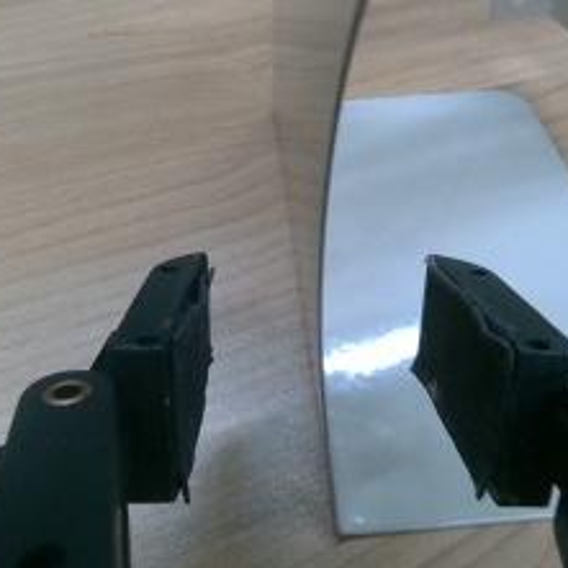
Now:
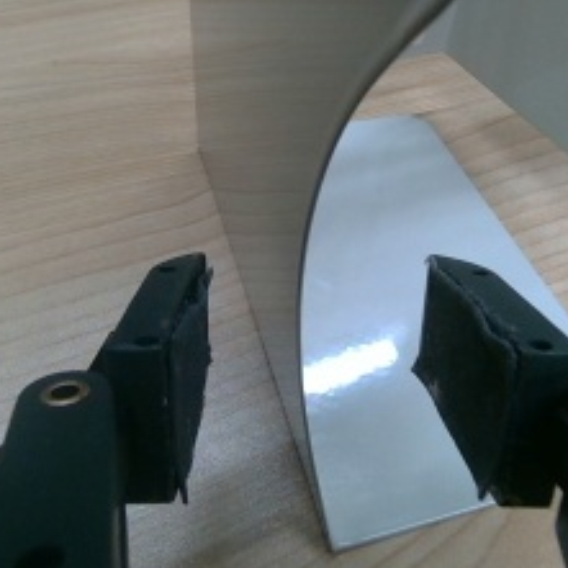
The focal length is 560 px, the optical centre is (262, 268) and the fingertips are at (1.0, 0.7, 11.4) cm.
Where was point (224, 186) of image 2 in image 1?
[263, 161]
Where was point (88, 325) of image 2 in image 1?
[118, 304]
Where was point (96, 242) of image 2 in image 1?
[129, 219]
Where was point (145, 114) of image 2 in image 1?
[181, 86]
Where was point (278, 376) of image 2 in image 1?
[314, 362]
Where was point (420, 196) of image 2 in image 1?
[495, 176]
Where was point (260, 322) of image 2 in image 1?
[305, 301]
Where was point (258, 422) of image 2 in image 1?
[293, 410]
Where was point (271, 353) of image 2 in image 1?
[311, 336]
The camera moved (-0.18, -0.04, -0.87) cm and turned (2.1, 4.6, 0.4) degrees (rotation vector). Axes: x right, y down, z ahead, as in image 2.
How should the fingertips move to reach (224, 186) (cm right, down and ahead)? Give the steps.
Match in image 1: (263, 161)
Lens distortion: small
Corrected for the turn = (263, 161) rotated by (-2.1, -4.6, -0.4) degrees = (217, 182)
Shift in x = 217 - 224 = -7 px, too small to triangulate
Depth ~ 15.9 cm
Right of the camera = (x - centre x) * depth / focal length = (224 - 262) * 15.9 / 560 = -1.1 cm
Down from the camera = (y - centre y) * depth / focal length = (186 - 268) * 15.9 / 560 = -2.3 cm
From the fingertips = (right, down, depth) - fingertips = (-1.1, -2.3, 15.9) - (1.0, 0.7, 11.4) = (-2.1, -3.0, 4.5) cm
Between the fingers? no
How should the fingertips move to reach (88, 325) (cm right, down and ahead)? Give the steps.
Match in image 1: (118, 304)
Lens distortion: small
Corrected for the turn = (118, 304) rotated by (-2.1, -4.6, -0.4) degrees = (69, 327)
Shift in x = 69 - 88 = -19 px
Pixels from centre = 69 - 262 = -193 px
Depth = (focal length * move right - pixels from centre * move ahead) / shift = (560 * (-0.18) - (-193) * (-0.87)) / (-19) = (-100.8 - 167.91) / (-19) = -268.71 / (-19) = 14.1 cm
Right of the camera = (x - centre x) * depth / focal length = (88 - 262) * 14.1 / 560 = -4.4 cm
Down from the camera = (y - centre y) * depth / focal length = (325 - 268) * 14.1 / 560 = 1.4 cm
From the fingertips = (right, down, depth) - fingertips = (-4.4, 1.4, 14.1) - (1.0, 0.7, 11.4) = (-5.4, 0.7, 2.7) cm
Between the fingers? no
